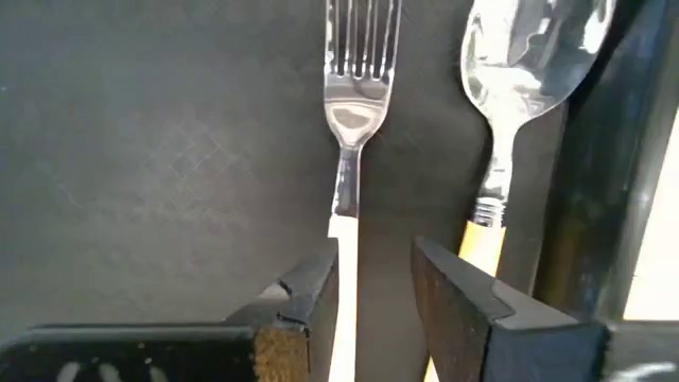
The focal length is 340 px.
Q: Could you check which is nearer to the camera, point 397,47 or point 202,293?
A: Point 397,47.
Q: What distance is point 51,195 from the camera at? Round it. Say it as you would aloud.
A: Fifteen centimetres.
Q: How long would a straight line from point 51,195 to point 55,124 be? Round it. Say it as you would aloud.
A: Three centimetres.
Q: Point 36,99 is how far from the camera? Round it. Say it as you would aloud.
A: Fourteen centimetres.
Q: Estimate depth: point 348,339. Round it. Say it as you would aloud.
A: Fourteen centimetres.
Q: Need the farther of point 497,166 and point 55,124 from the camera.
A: Point 55,124.
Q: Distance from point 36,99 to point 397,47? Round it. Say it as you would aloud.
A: Fifteen centimetres.
